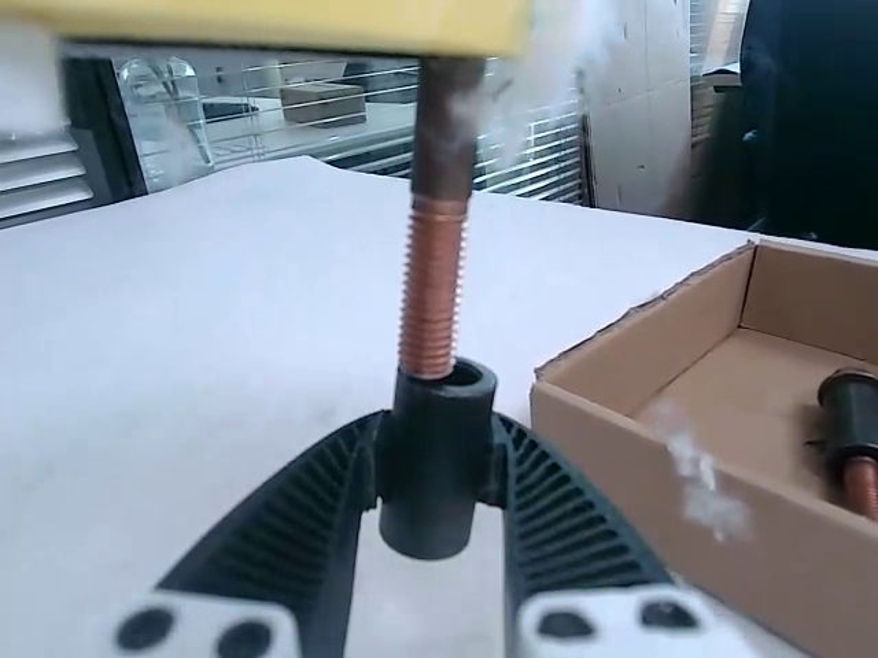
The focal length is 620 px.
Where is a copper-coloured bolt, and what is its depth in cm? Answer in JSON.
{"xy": [443, 163], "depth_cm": 9.3}
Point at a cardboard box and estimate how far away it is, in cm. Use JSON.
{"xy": [736, 348], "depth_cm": 26.9}
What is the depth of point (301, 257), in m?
0.414
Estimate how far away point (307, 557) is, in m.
0.085
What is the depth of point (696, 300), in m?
0.254
